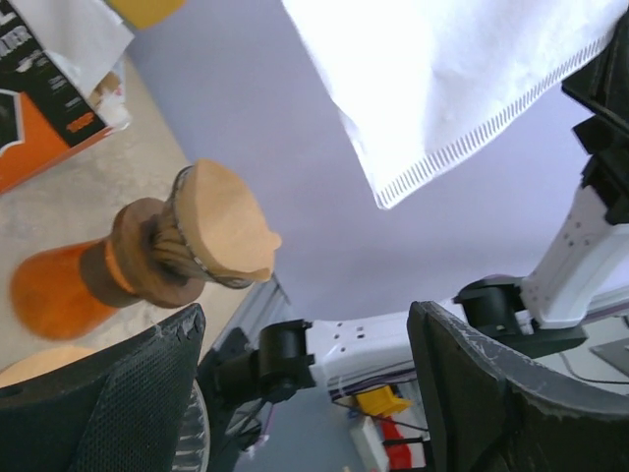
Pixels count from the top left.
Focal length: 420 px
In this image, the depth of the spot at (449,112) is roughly 153 millimeters.
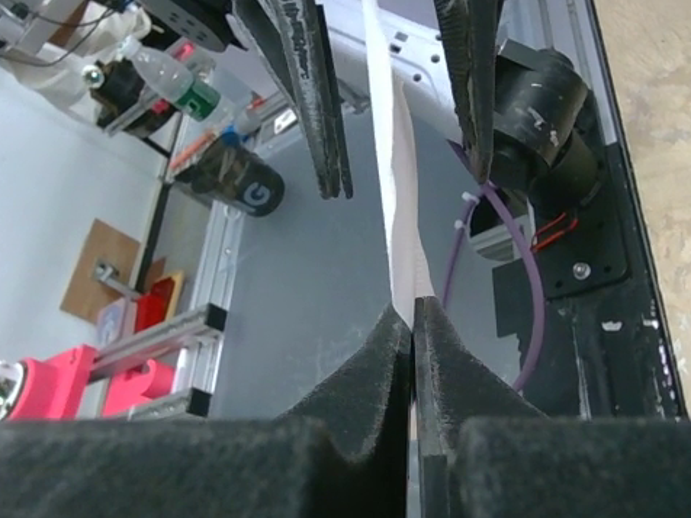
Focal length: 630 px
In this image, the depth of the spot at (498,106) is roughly 420 millimeters.
